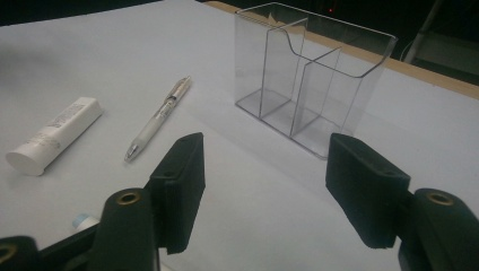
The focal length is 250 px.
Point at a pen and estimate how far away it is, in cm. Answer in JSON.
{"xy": [140, 141], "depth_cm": 22.8}
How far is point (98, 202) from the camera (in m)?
0.186
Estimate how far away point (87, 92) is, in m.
0.298
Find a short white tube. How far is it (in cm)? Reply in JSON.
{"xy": [32, 156], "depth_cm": 18.9}
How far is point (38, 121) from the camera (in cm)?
25.4
